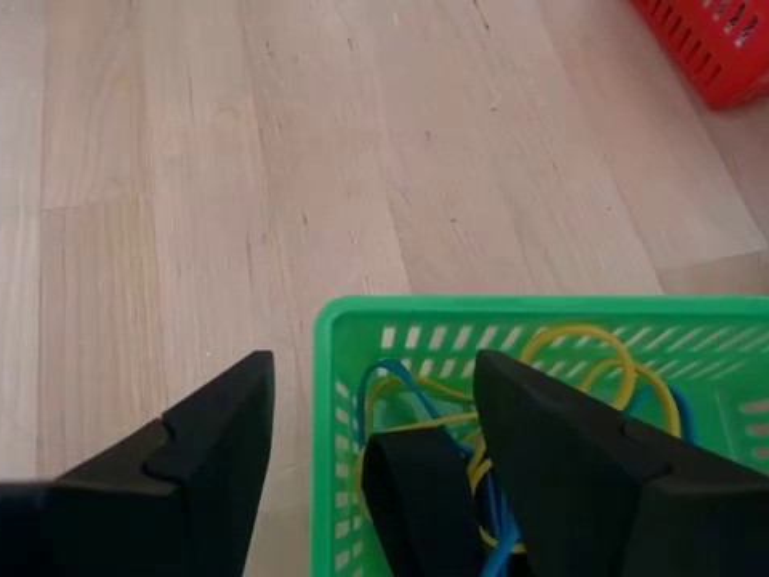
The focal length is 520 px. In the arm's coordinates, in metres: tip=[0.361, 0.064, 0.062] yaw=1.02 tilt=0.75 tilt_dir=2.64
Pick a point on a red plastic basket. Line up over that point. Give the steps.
Red plastic basket: at (748, 47)
Spot straight below the gripper: (377, 420)
Gap right in the image ≈ 0.142 m
Gap up in the image ≈ 0.132 m
Image right, in the arm's axes = (cos(yaw), sin(yaw)) = (cos(1.02), sin(1.02)) = (0.523, 0.852)
Image up, in the arm's axes = (-sin(yaw), cos(yaw)) = (-0.852, 0.523)
Move = gap right × image right + gap up × image up = 0.142 × (0.523, 0.852) + 0.132 × (-0.852, 0.523) = (-0.038, 0.190) m
Goal = tip + move = (0.361, 0.064) + (-0.038, 0.190) = (0.323, 0.254) m
Distance to move = √((-0.038)² + 0.190²) = 0.194 m
Already lined up (within 0.02 m)? 0.194 ≥ 0.02, so no
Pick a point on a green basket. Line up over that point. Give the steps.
Green basket: at (748, 353)
Spot straight below the gripper: (377, 420)
Gap right in the image ≈ 0.110 m
Gap up in the image ≈ 0.016 m
Image right, in the arm's axes = (cos(yaw), sin(yaw)) = (cos(1.02), sin(1.02)) = (0.523, 0.852)
Image up, in the arm's axes = (-sin(yaw), cos(yaw)) = (-0.852, 0.523)
Move = gap right × image right + gap up × image up = 0.110 × (0.523, 0.852) + 0.016 × (-0.852, 0.523) = (0.044, 0.102) m
Goal = tip + move = (0.361, 0.064) + (0.044, 0.102) = (0.405, 0.166) m
Distance to move = √(0.044² + 0.102²) = 0.111 m
Already lined up (within 0.02 m)? 0.111 ≥ 0.02, so no
